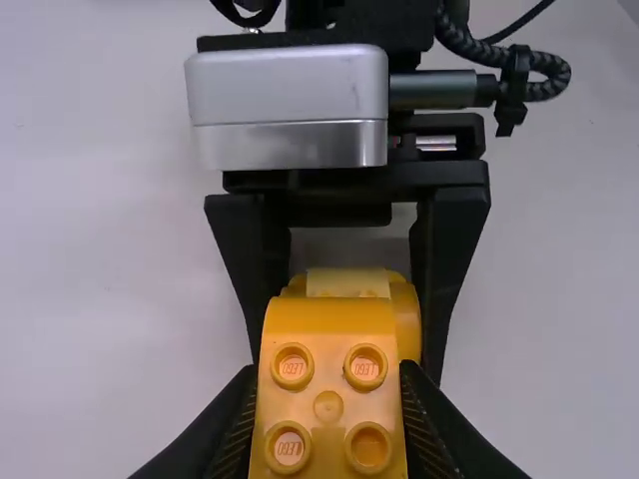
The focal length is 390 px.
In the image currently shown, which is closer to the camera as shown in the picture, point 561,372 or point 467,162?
point 467,162

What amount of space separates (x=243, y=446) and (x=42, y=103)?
31.2 centimetres

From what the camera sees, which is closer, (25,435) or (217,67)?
(217,67)

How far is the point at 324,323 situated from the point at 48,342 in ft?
0.521

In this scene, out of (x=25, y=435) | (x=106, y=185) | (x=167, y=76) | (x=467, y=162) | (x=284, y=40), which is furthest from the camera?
(x=167, y=76)

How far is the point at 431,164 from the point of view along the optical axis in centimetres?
13.3

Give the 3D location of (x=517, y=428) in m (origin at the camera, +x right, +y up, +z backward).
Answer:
(0.077, -0.075, -0.156)

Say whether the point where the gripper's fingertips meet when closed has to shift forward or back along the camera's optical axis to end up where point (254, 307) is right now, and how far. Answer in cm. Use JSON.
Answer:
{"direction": "forward", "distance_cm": 5.1}

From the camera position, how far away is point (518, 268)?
0.196 m

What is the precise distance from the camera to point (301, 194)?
0.142 meters

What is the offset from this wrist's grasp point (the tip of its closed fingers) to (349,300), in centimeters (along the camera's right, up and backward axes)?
(0.5, 1.9, -0.7)

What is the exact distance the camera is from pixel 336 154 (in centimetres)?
8.4

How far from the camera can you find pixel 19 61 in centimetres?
30.9

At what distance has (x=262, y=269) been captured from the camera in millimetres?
143

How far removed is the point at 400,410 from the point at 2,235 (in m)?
0.242

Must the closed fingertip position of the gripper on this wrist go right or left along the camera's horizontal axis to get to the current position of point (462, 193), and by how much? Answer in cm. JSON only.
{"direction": "right", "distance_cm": 4.5}

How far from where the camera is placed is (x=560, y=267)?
196 mm

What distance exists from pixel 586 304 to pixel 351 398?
156 mm

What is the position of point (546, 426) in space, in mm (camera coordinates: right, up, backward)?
(89, -74, -156)

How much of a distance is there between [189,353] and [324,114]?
13.8 centimetres

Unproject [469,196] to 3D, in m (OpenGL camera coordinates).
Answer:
(0.048, 0.016, -0.131)

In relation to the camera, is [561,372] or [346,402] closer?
[346,402]

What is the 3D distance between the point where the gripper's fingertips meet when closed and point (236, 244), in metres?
0.067

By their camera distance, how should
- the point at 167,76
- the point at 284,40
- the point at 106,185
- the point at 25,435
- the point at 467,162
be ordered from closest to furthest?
the point at 284,40 → the point at 467,162 → the point at 25,435 → the point at 106,185 → the point at 167,76

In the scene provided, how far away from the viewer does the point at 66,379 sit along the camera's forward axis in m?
0.171

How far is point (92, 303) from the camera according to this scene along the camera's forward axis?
191mm

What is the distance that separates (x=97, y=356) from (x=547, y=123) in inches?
11.50
